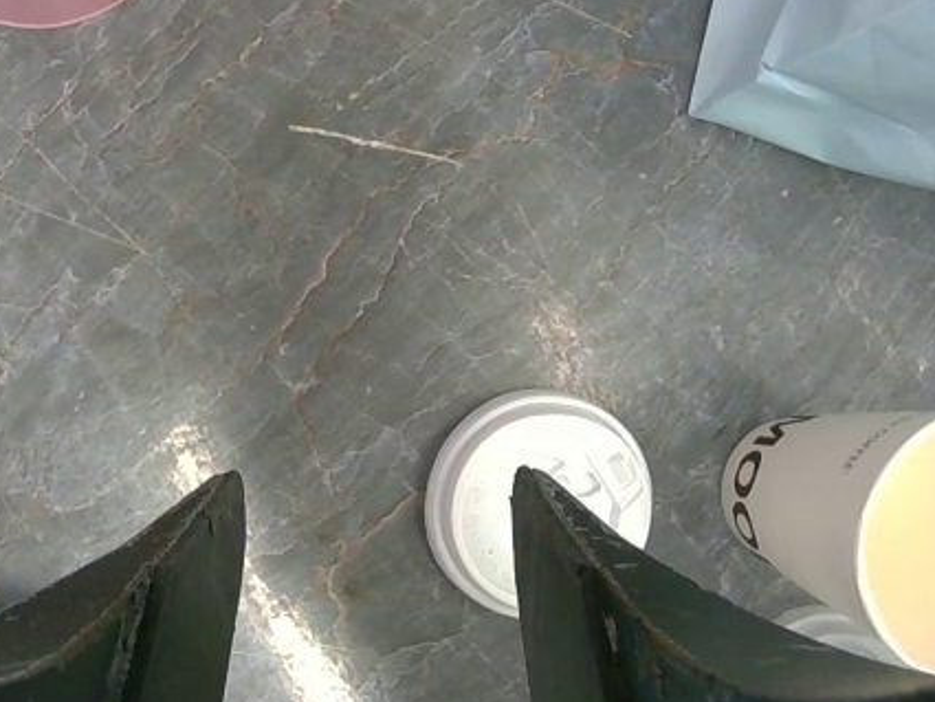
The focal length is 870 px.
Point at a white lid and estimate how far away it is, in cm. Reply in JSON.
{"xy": [557, 434], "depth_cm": 32.6}
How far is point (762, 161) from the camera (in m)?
0.360
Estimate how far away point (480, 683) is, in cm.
35.1
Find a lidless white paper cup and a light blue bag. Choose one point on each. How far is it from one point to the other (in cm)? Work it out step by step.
Lidless white paper cup: at (929, 522), depth ≈ 30.1 cm
Light blue bag: at (894, 25), depth ≈ 24.5 cm
Offset across the image ≈ 15.9 cm
Depth offset = 30.1 − 24.5 = 5.6 cm
Distance = √(offset across the image² + depth offset²) = √(15.9² + 5.6²) = 16.9 cm
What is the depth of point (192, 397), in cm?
33.6
